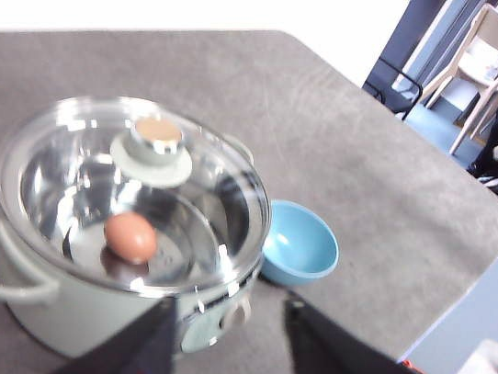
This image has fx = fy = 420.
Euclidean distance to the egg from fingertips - 31.4 cm
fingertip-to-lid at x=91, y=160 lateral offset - Left by 14.9 cm
